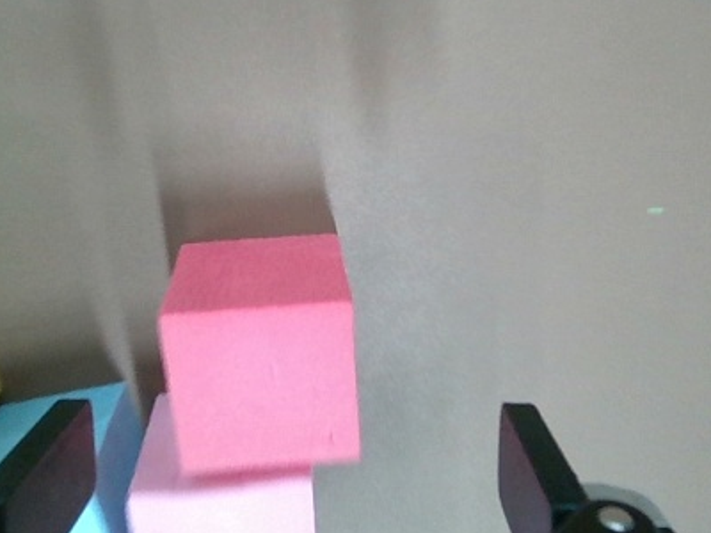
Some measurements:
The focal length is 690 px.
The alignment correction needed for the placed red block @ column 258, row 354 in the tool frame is thirteen millimetres left and ten millimetres up.
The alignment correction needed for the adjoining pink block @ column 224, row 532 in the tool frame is twenty-six millimetres left and fifty-two millimetres down.
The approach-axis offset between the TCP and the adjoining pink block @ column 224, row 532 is forty-six millimetres.
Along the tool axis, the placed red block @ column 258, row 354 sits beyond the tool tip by thirty-two millimetres.
